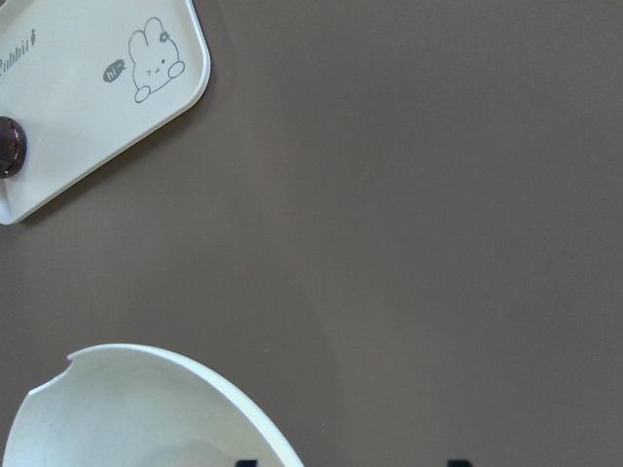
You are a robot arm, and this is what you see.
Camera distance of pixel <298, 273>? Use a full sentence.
Pixel <298, 273> sits 12.4 inches from the camera.
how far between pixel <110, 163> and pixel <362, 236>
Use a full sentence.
Pixel <362, 236> lies at a distance from pixel <110, 163> of about 9.6 inches.
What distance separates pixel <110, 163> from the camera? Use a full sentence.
The z-distance from the camera to pixel <110, 163> is 15.7 inches.
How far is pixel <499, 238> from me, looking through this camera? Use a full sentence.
Pixel <499, 238> has a depth from the camera of 10.2 inches.
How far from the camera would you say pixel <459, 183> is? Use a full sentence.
The distance between the camera and pixel <459, 183> comes out to 10.6 inches.
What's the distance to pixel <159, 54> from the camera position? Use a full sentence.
Pixel <159, 54> is at a depth of 14.8 inches.
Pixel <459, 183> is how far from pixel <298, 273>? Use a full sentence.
The direct distance between pixel <298, 273> and pixel <459, 183> works out to 4.8 inches.
